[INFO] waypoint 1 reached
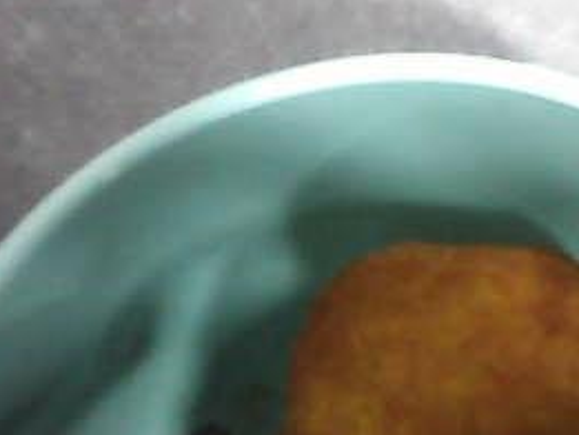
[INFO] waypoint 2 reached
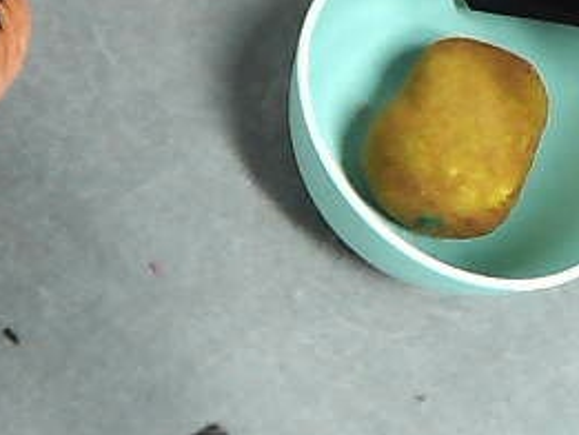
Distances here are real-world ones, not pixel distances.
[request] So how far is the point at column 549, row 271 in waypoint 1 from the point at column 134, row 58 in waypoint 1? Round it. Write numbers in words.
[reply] eight centimetres
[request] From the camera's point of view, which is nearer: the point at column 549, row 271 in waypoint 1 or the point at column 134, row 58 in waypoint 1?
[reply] the point at column 549, row 271 in waypoint 1
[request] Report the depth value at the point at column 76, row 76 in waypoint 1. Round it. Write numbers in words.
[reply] eighteen centimetres
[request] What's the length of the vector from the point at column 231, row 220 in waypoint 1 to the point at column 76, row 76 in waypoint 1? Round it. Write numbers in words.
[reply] four centimetres
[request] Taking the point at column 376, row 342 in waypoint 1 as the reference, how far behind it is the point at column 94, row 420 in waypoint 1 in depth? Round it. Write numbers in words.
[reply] two centimetres
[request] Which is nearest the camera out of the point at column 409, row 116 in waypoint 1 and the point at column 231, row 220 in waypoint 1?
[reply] the point at column 409, row 116 in waypoint 1
